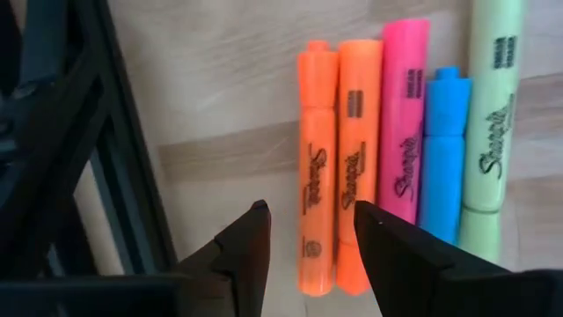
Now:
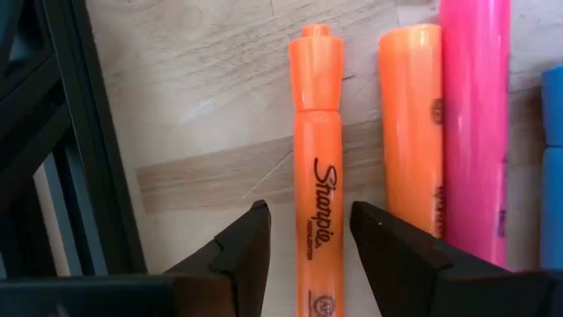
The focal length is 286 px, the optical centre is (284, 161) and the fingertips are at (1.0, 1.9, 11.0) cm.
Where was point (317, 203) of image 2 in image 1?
[310, 175]
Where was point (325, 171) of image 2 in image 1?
[317, 152]
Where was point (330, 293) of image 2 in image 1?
[318, 239]
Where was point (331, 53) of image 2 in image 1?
[329, 65]
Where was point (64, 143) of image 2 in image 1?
[104, 129]
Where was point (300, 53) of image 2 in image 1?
[306, 64]
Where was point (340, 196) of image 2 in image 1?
[330, 171]
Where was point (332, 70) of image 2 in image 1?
[329, 78]
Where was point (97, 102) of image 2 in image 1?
[125, 91]
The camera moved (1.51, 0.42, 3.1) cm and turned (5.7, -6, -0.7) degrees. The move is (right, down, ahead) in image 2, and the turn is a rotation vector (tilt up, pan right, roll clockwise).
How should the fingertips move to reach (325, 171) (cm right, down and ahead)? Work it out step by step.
Match in image 1: (317, 152)
Lens distortion: small
Corrected for the turn = (317, 152) rotated by (-5.7, 6, 0.7) degrees = (348, 181)
Parallax in x = 348 - 325 = 23 px
Pixels from centre = 348 - 284 = 64 px
Depth = (focal length × move right - pixels from centre × move ahead) / parallax = (286 × 1.51 - 64 × 3.1) / 23 = (431.86 - 198.4) / 23 = 233.46 / 23 = 10.2 cm
Right of the camera = (x - centre x) × depth / focal length = (325 - 284) × 10.2 / 286 = 1.5 cm
Down from the camera = (y - centre y) × depth / focal length = (171 - 161) × 10.2 / 286 = 0.4 cm
Offset = (right, down, depth) - fingertips = (1.5, 0.4, 10.2) - (1.0, 1.9, 11.0) = (0.5, -1.5, -0.8) cm
Would the fingertips close on that exact spot? maybe
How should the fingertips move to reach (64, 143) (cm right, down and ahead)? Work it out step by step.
Match in image 1: (104, 129)
Lens distortion: small
Corrected for the turn = (104, 129) rotated by (-5.7, 6, 0.7) degrees = (145, 157)
Parallax in x = 145 - 64 = 81 px
Pixels from centre = 145 - 284 = -139 px
Depth = (focal length × move right - pixels from centre × move ahead) / parallax = (286 × 1.51 - (-139) × 3.1) / 81 = (431.86 - (-430.9)) / 81 = 862.76 / 81 = 10.7 cm
Right of the camera = (x - centre x) × depth / focal length = (64 - 284) × 10.7 / 286 = -8.2 cm
Down from the camera = (y - centre y) × depth / focal length = (143 - 161) × 10.7 / 286 = -0.7 cm
Offset = (right, down, depth) - fingertips = (-8.2, -0.7, 10.7) - (1.0, 1.9, 11.0) = (-9.2, -2.6, -0.3) cm
Would the fingertips close on that exact spot? no
